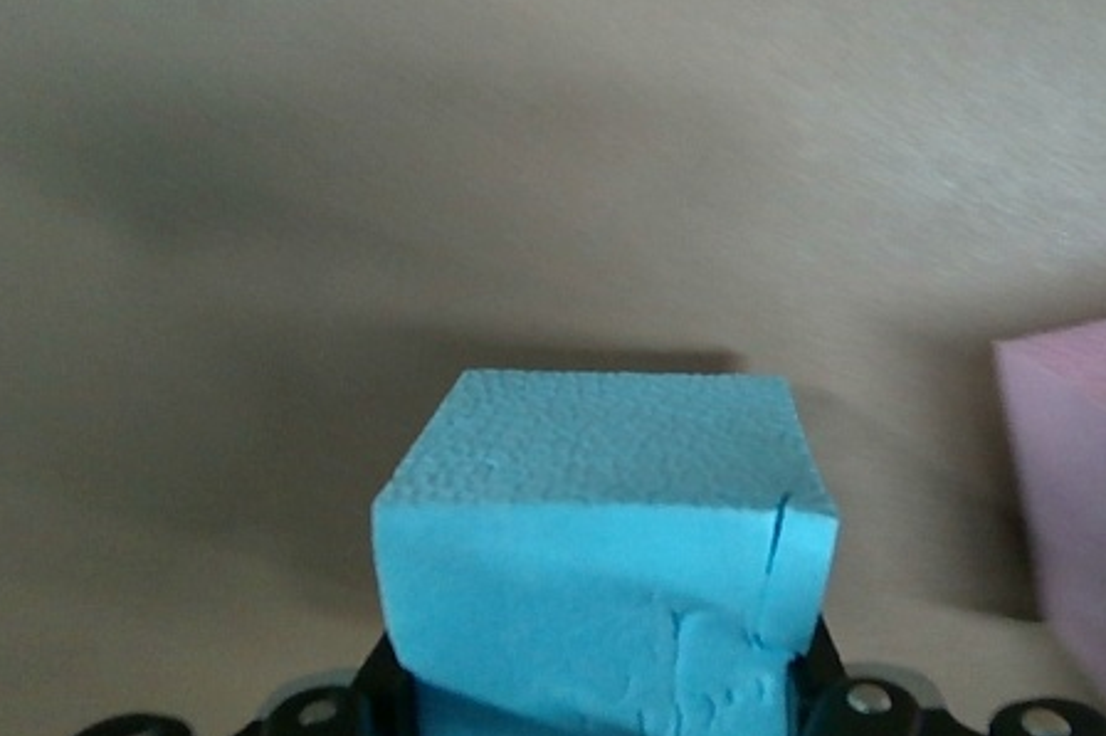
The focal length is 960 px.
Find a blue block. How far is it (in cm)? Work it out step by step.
Location: (603, 542)
Edge pixels: (379, 501), (820, 596)
Apparent size = √((820 − 379)² + (596 − 501)²) = 451 px
True size ≈ 5.8 cm
Depth = focal length × true size / apparent size = 960 × 5.8 / 451 = 12.3 cm
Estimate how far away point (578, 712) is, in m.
0.126
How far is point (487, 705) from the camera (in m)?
0.125
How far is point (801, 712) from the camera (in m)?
0.121
